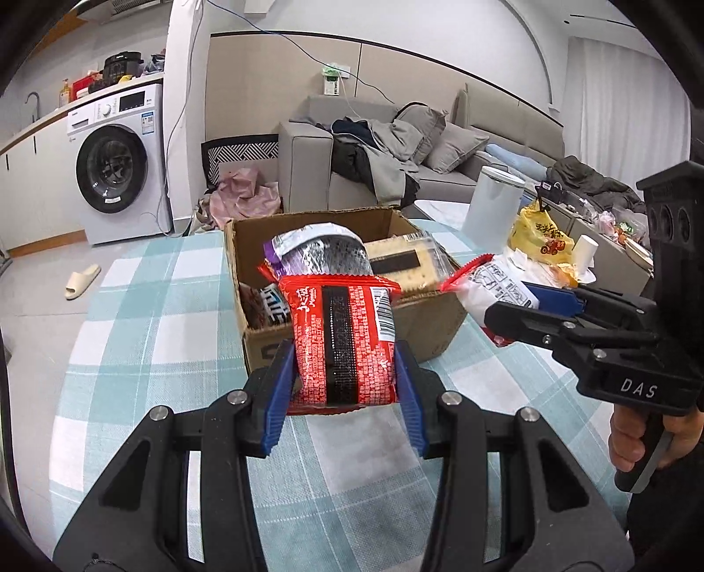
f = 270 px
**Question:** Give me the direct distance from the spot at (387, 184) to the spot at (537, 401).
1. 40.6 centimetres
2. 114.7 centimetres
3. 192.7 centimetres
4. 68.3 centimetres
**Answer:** 2.

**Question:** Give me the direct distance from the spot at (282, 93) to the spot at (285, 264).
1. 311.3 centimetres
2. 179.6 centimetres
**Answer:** 2.

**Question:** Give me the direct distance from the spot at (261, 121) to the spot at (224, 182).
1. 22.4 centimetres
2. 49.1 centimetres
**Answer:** 2.

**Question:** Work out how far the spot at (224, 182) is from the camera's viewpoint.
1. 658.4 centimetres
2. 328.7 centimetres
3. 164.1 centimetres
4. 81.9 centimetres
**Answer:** 3.

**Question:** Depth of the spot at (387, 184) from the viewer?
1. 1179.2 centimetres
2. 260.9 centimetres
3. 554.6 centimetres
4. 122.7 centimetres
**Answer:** 4.

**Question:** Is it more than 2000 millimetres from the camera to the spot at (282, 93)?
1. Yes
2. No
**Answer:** 2.

